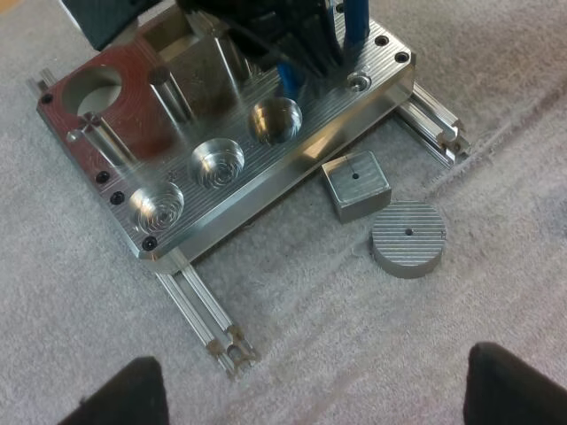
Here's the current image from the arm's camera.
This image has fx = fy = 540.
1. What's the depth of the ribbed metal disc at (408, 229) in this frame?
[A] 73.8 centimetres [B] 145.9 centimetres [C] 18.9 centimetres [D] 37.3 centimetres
[D] 37.3 centimetres
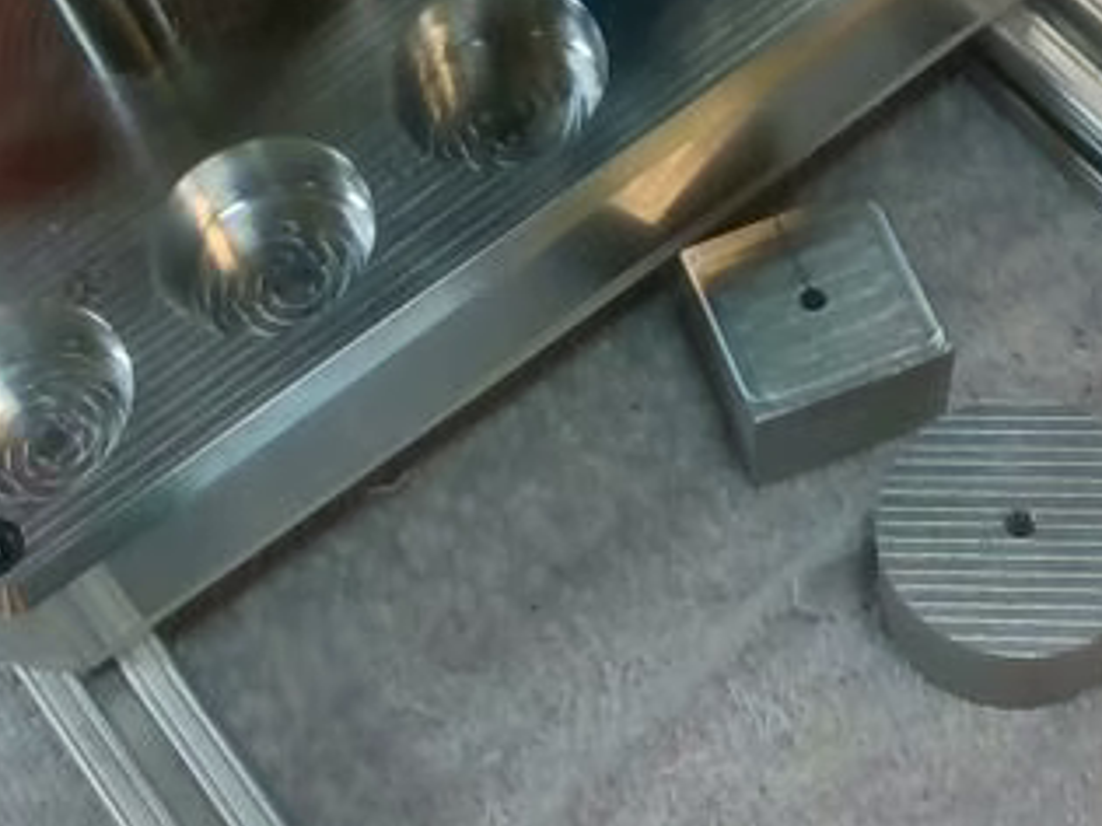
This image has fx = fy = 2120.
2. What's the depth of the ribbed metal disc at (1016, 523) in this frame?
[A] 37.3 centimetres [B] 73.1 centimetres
[A] 37.3 centimetres
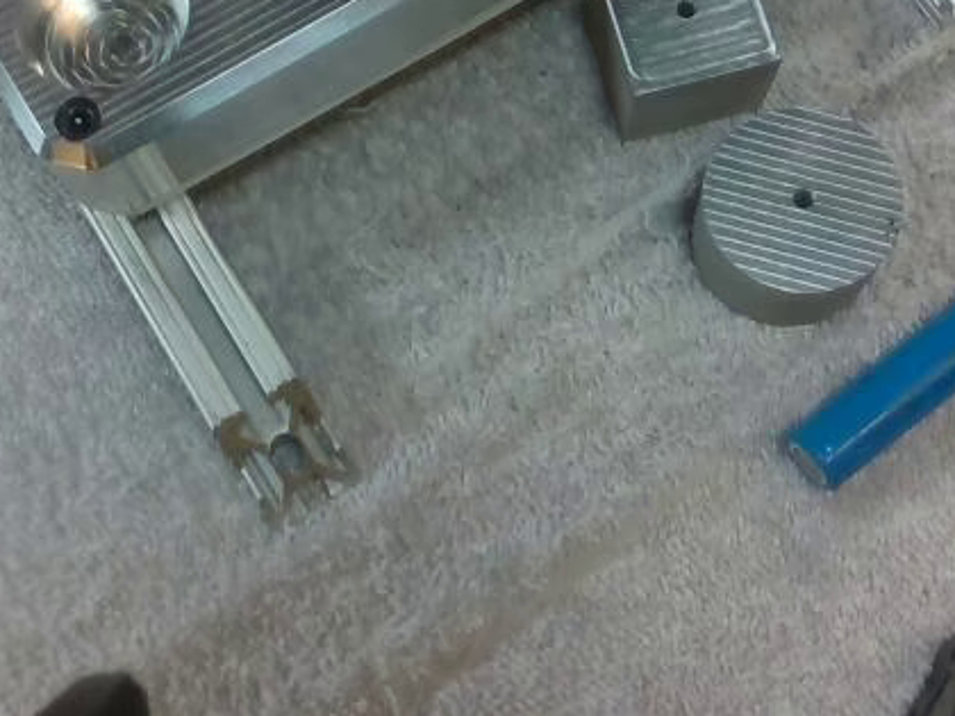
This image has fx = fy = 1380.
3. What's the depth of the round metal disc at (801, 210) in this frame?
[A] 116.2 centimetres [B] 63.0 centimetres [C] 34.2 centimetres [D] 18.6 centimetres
[C] 34.2 centimetres
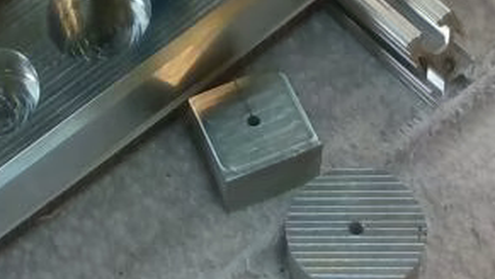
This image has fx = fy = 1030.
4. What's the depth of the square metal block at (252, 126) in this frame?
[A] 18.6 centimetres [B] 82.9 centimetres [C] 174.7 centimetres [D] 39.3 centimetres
[D] 39.3 centimetres
